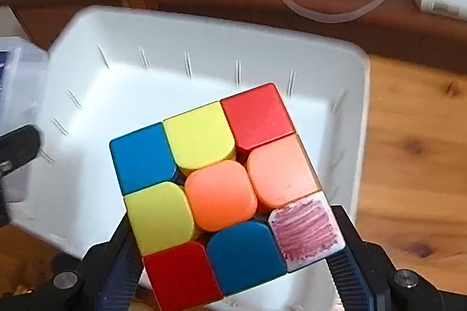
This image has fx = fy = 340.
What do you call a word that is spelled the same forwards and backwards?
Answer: A word that reads the same in both directions is called a palindrome.
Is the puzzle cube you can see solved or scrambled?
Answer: It's scrambled.
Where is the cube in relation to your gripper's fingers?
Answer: The cube is between your gripper's two fingers.
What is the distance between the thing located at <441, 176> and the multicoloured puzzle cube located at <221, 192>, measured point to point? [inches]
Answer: 12.4
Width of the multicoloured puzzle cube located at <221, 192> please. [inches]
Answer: 2.0
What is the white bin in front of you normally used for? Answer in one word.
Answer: Storage
